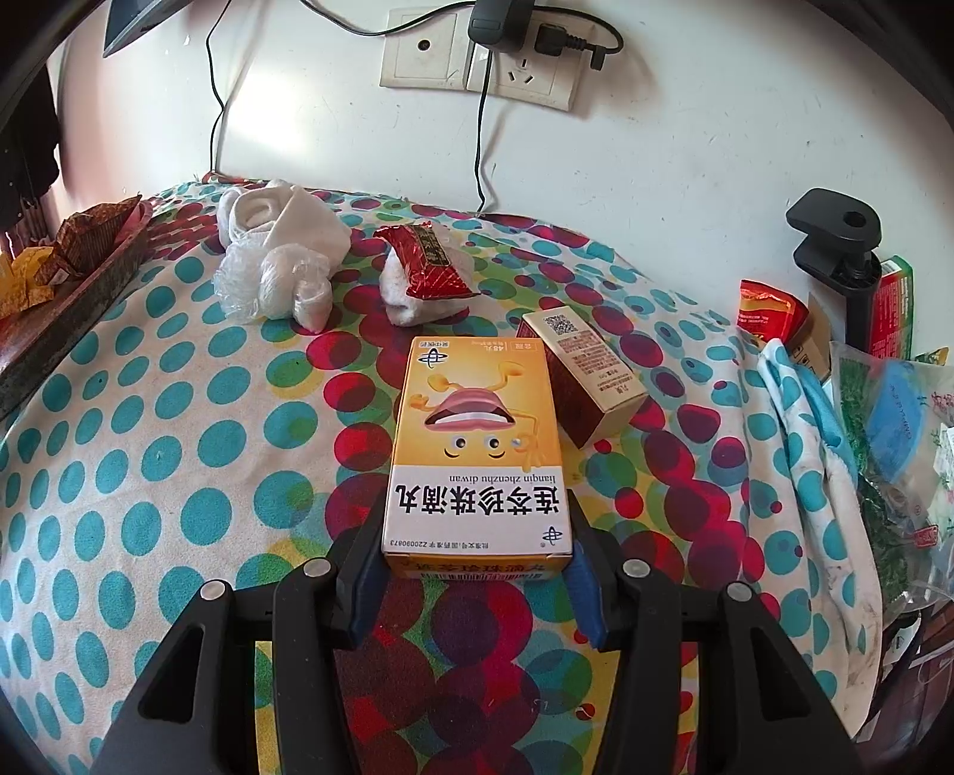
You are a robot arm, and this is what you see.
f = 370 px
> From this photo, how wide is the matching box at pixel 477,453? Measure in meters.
0.051 meters, roughly.
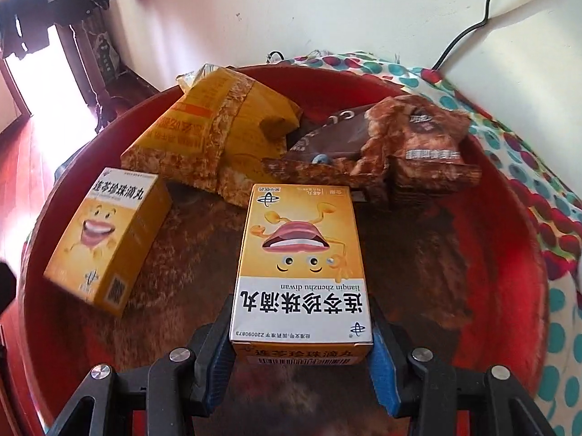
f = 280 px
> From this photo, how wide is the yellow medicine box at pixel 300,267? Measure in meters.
0.050 meters, roughly.
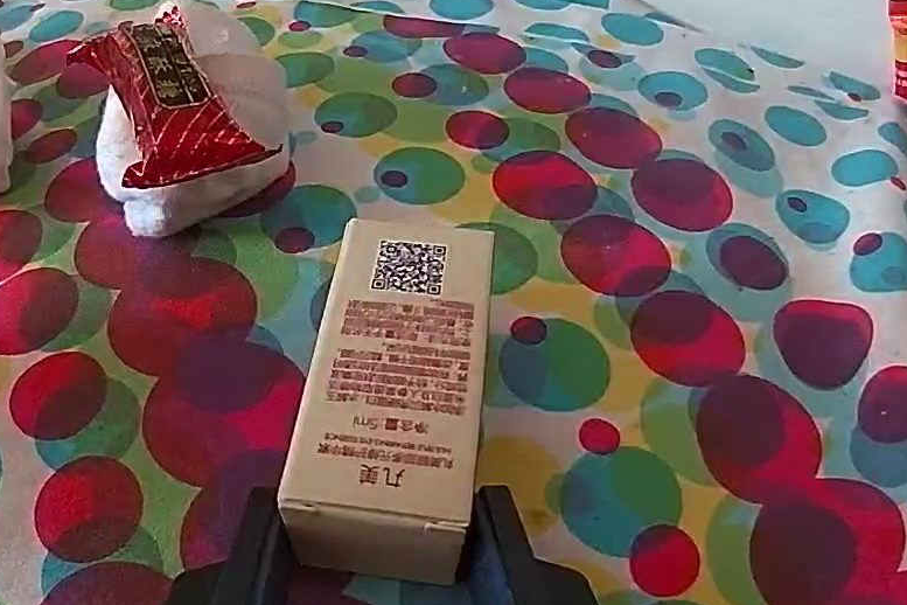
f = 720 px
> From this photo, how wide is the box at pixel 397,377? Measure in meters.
0.028 meters, roughly.
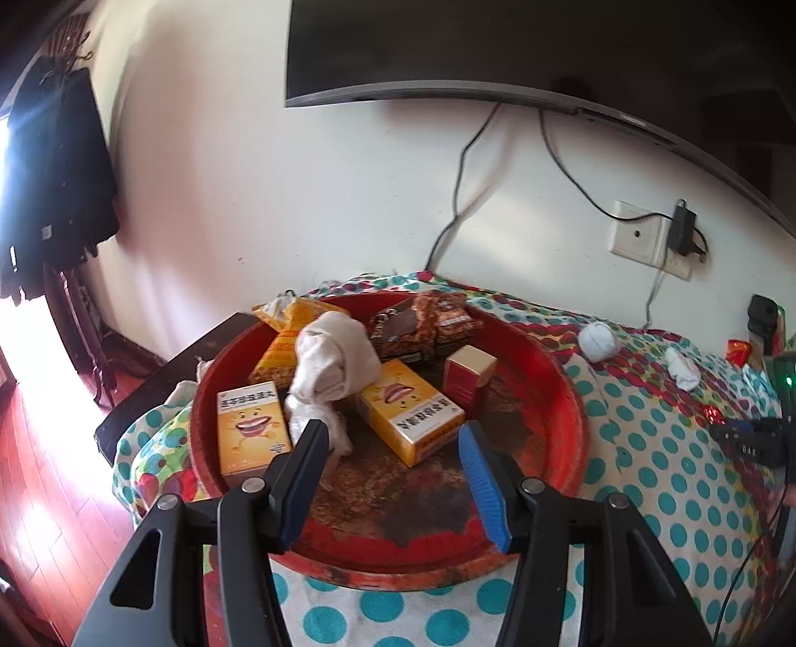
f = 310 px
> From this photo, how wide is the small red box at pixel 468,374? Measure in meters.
0.032 meters, roughly.
